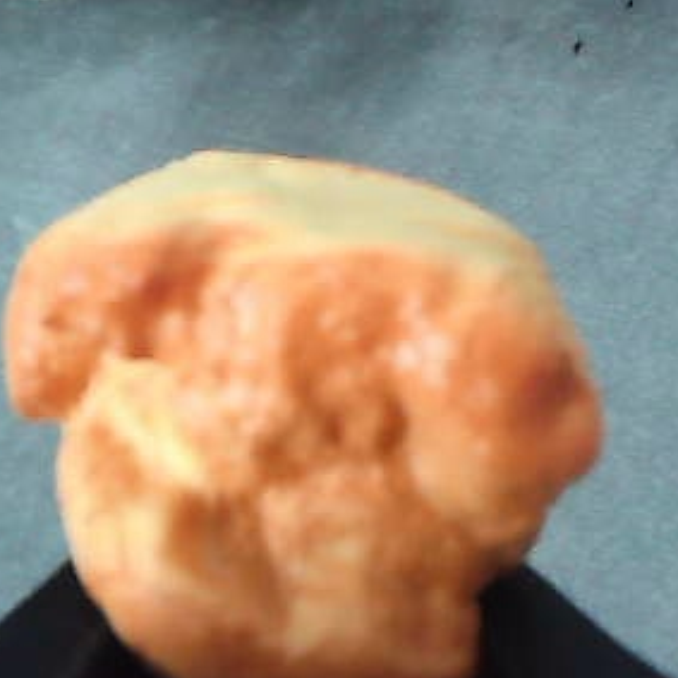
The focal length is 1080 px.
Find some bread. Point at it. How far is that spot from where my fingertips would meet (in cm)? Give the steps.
Where the fingertips would meet: pixel (296, 519), depth ≈ 12.3 cm
Bread: pixel (305, 434), depth ≈ 7.8 cm
Ahead = object depth - fingertip depth = 7.8 - 12.3 = -4.5 cm
Right of the fingertips ≈ 0.0 cm
Down from the fingertips ≈ -1.7 cm
Distance = sqrt(ahead^2 + right^2 + down^2) = sqrt((-4.5)^2 + 0.0^2 + (-1.7)^2) = 4.8 cm
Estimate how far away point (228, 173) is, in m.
0.100
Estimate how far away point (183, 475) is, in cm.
7.7
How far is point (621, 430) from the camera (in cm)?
31.0
